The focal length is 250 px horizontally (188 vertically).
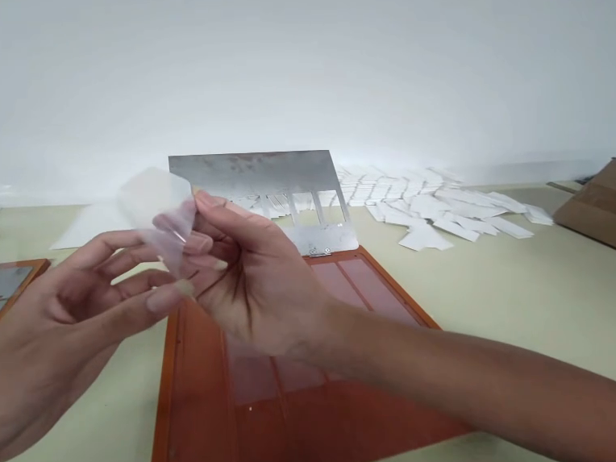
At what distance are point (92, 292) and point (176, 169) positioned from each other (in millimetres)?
304

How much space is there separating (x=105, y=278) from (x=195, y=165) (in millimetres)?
294

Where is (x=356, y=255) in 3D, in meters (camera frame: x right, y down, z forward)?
(0.075, 0.051, 0.437)

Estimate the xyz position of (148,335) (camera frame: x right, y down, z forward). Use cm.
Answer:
(-18.8, 16.4, 29.5)

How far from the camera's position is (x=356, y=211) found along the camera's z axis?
0.588m

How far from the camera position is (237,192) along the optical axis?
0.398 metres

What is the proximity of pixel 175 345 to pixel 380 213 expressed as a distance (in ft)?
1.572

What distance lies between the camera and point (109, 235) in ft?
0.464

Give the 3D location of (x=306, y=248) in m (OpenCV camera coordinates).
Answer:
(-0.005, 0.036, 0.421)

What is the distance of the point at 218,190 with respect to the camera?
38.9 cm

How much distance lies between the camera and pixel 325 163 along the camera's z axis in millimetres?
453

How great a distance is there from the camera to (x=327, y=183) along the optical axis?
449mm

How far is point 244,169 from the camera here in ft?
1.327

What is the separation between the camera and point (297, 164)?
1.426 feet

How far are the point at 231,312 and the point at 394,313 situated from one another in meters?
0.263

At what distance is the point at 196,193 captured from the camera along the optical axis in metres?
0.139
